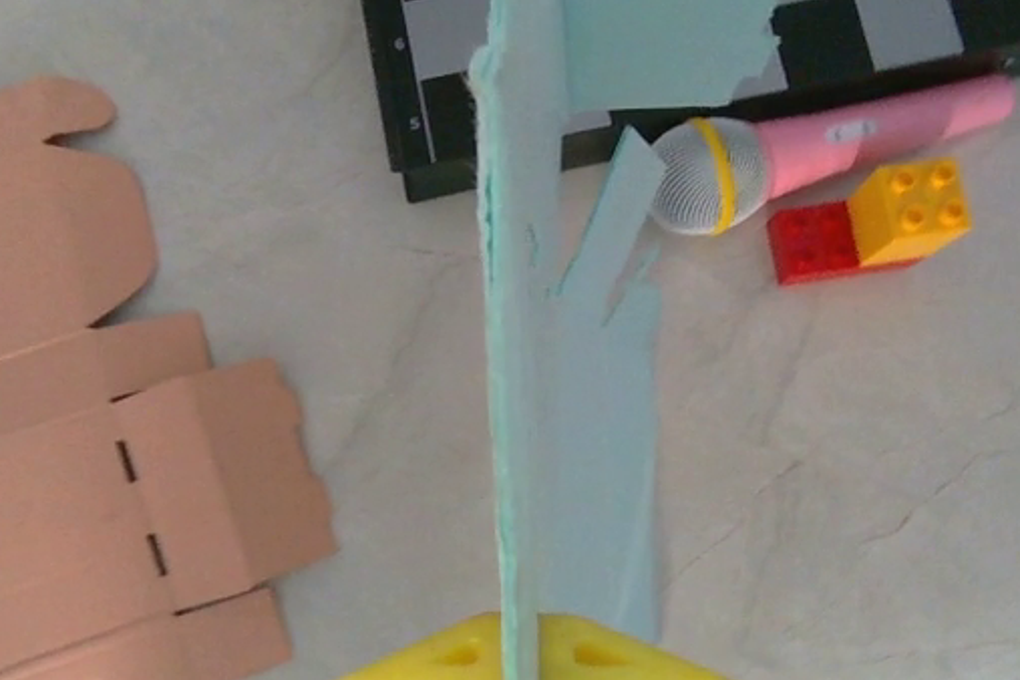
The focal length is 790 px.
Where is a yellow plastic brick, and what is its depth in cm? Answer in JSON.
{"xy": [910, 212], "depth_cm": 31.6}
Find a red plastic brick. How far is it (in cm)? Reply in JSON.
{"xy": [811, 238], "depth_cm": 35.6}
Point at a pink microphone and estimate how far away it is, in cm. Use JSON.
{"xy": [727, 165], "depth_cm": 33.1}
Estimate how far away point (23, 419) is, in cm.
36.3
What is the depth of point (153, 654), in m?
0.36
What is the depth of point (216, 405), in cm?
35.1
